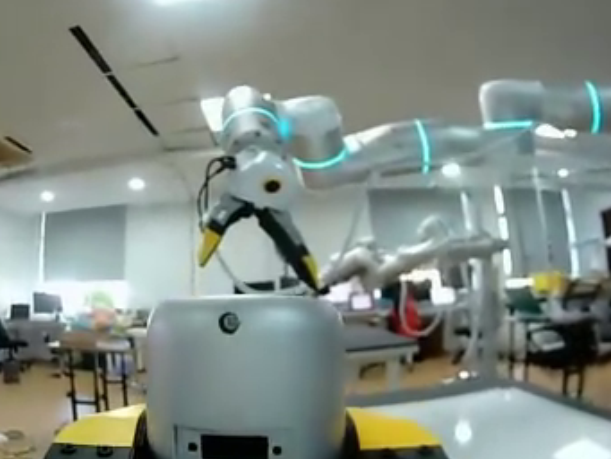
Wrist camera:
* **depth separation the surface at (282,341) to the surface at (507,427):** 0.34 m.
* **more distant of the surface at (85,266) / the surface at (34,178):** The surface at (85,266).
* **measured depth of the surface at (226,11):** 2.03 m.
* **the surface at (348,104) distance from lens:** 3.40 m.
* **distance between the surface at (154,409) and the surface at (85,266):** 5.33 m.
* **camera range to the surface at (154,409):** 0.07 m.
